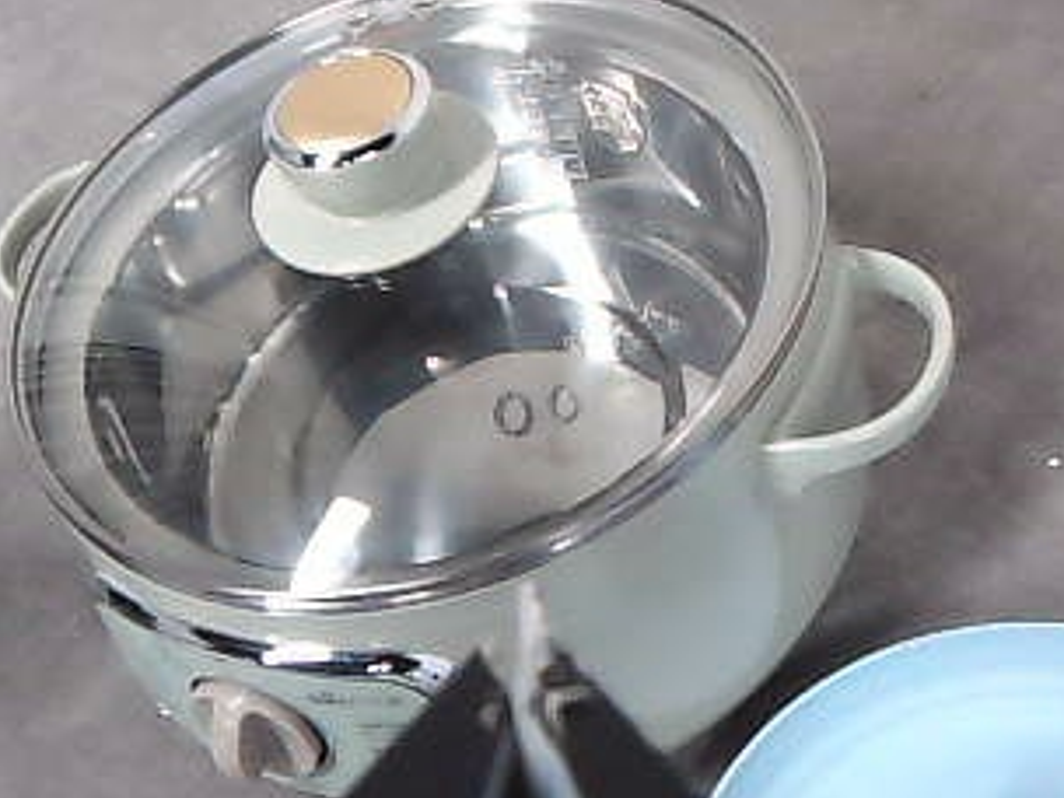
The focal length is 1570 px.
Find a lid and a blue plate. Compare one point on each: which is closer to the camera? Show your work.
Lid: pixel (334, 369), depth ~ 54.4 cm
Blue plate: pixel (939, 785), depth ~ 44.8 cm
Compare the depths: 44.8 < 54.4
Answer: blue plate
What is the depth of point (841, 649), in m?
0.491
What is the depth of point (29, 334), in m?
0.471
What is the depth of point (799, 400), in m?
0.403
